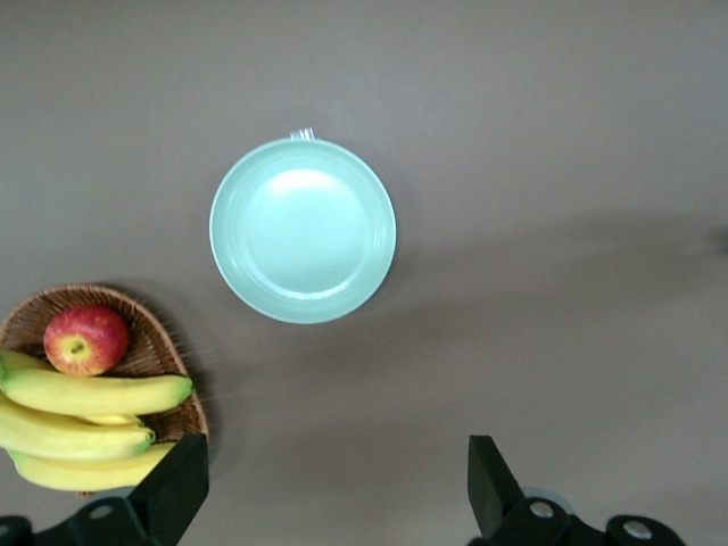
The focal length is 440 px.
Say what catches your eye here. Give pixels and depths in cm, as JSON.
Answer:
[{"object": "basket", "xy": [149, 341], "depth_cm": 50.1}]

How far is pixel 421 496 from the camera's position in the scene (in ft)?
1.852

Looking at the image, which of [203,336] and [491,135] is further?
[203,336]

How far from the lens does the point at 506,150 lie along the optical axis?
477mm

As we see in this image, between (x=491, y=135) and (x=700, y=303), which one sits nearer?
(x=491, y=135)

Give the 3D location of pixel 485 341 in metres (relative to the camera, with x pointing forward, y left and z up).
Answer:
(0.521, -0.139, -0.076)

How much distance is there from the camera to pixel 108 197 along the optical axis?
0.481 meters

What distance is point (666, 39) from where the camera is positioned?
0.456m

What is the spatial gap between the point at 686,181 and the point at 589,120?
5.22 inches

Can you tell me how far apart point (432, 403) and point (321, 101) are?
0.369 meters

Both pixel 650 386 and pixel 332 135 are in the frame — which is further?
pixel 650 386

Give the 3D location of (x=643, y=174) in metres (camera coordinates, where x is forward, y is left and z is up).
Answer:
(0.484, -0.306, 0.115)

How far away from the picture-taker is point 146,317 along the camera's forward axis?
1.560 feet

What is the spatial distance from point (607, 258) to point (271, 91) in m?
0.418

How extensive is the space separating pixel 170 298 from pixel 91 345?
0.092 meters

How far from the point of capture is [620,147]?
18.82 inches

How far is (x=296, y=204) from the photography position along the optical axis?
48.1 cm

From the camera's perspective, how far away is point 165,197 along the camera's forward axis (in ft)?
1.581
